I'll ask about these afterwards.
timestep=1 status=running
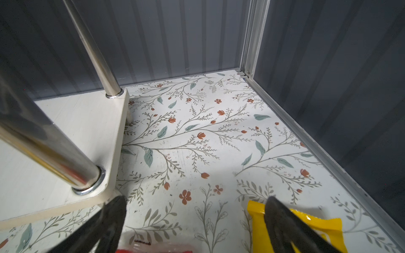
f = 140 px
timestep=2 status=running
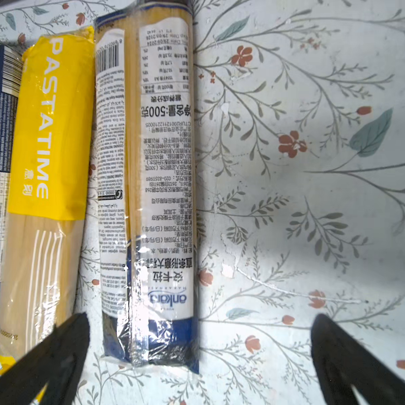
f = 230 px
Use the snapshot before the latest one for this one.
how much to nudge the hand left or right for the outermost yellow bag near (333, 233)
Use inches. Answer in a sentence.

The horizontal offset in the image from the tool tip to the outermost yellow bag near (333, 233) is 5.5 inches to the right.

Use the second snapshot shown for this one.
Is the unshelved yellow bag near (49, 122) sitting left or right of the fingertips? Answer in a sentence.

To bring the tool in line with the unshelved yellow bag near (49, 122), nudge it left.

